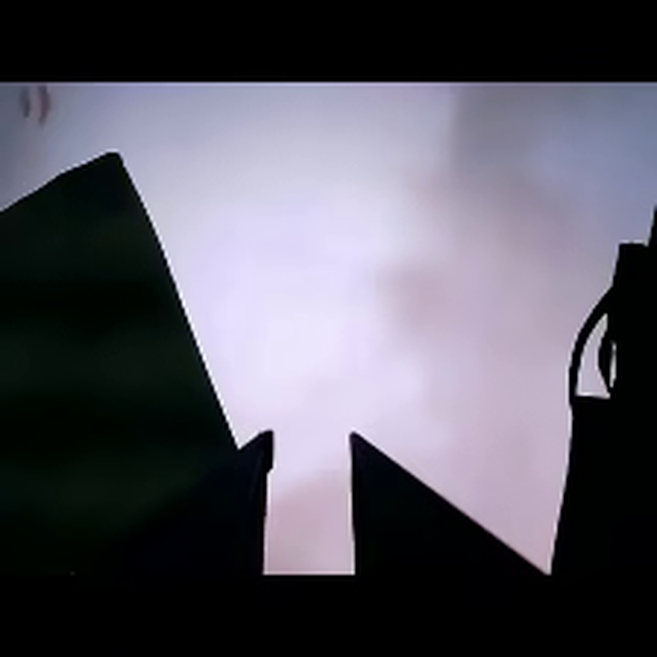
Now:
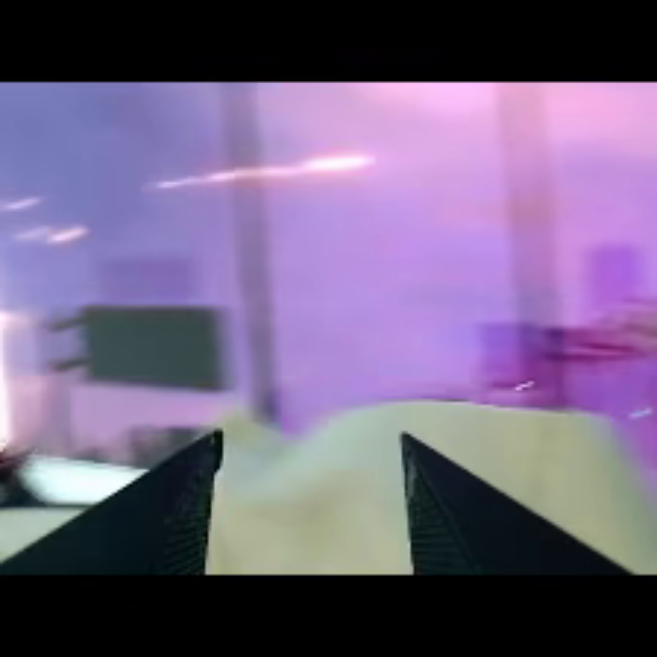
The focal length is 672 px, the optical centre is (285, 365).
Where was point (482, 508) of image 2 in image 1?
on the gripper
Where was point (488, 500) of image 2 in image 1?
on the gripper
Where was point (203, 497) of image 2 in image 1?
on the gripper
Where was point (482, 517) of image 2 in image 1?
on the gripper
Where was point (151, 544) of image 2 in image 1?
on the gripper
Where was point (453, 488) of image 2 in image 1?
on the gripper
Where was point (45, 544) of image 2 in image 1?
on the gripper
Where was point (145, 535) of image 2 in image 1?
on the gripper
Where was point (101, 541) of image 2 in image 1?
on the gripper
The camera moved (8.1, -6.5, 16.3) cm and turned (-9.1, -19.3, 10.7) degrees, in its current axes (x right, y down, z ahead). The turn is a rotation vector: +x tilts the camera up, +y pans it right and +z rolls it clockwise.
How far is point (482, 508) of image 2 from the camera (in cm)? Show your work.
Match in image 1: it moves with the camera, so can't triangulate
Depth: about 12.1 cm
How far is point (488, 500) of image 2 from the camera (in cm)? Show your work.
Match in image 1: it moves with the camera, so can't triangulate
Depth: about 12.5 cm
